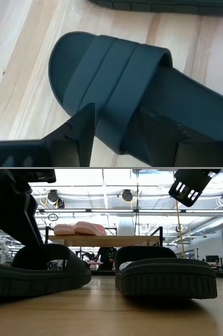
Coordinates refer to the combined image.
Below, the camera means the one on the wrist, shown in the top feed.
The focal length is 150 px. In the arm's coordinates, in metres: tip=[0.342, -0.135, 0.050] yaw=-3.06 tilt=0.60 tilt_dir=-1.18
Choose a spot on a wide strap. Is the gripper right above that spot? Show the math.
Wide strap: pixel (112, 79)
Where the gripper would land: (119, 111)
Offset right in the picture ≈ -0.005 m
Offset up in the picture ≈ 0.026 m
Picture right, in the arm's axes = (cos(yaw), sin(yaw)) = (cos(-3.06), sin(-3.06)) = (-0.997, -0.082)
Picture up, in the arm's axes = (-sin(yaw), cos(yaw)) = (0.082, -0.997)
Move = offset right × picture right + offset up × picture up = -0.005 × (-0.997, -0.082) + 0.026 × (0.082, -0.997) = (0.007, -0.026) m
New position = tip + move = (0.342, -0.135) + (0.007, -0.026) = (0.349, -0.161) m
Distance to move = √(0.007² + (-0.026)²) = 0.027 m
Lined up (within 0.02 m)? 0.027 ≥ 0.02, so no
